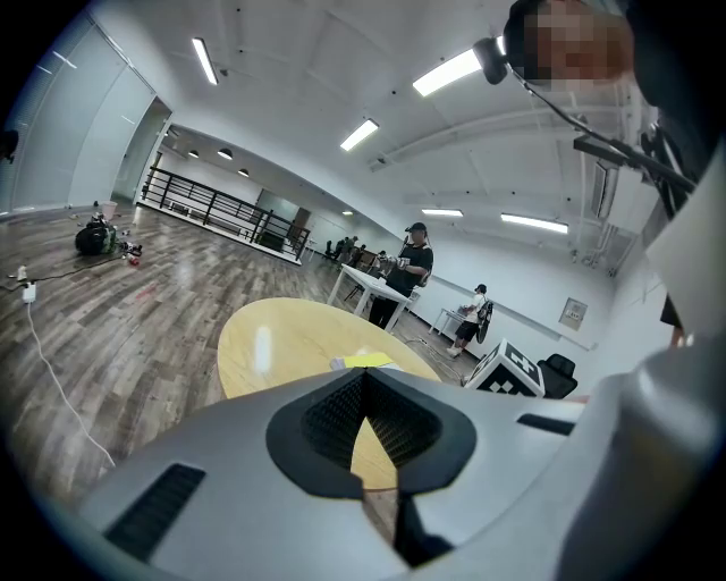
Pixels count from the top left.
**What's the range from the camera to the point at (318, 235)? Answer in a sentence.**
The camera is separated from the point at (318, 235) by 597.2cm.

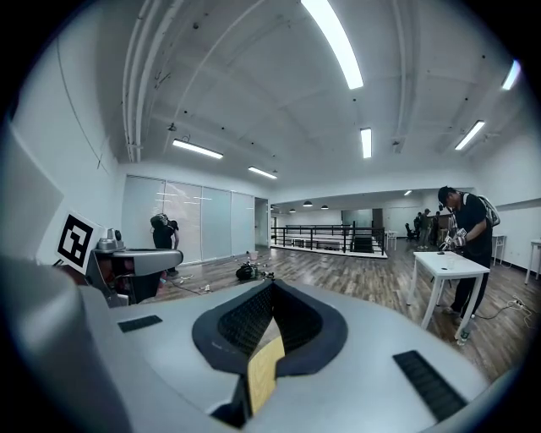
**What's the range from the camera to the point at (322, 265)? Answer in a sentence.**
The camera is separated from the point at (322, 265) by 334.6cm.

